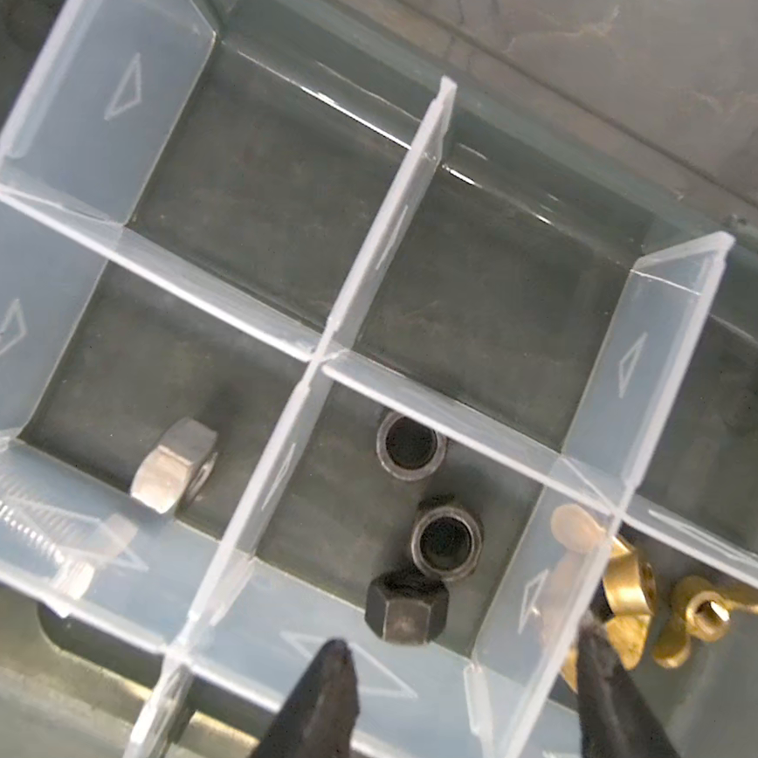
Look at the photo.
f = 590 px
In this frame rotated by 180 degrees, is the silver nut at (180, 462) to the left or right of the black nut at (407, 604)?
right
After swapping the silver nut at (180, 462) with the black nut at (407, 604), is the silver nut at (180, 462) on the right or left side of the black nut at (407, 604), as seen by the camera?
right
